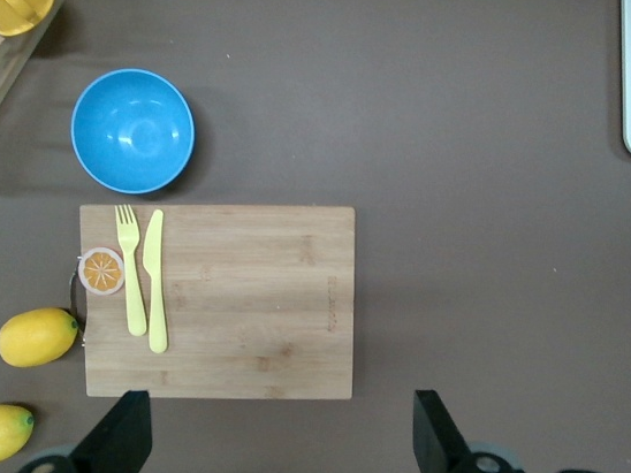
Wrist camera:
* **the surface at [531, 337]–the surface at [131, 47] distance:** 61 cm.
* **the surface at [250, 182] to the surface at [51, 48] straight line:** 29 cm.
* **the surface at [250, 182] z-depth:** 54 cm.
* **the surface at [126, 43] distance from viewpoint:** 53 cm.
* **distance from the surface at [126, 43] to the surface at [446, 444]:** 56 cm.
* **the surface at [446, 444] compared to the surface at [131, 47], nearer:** The surface at [446, 444].
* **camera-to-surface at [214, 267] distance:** 54 cm.
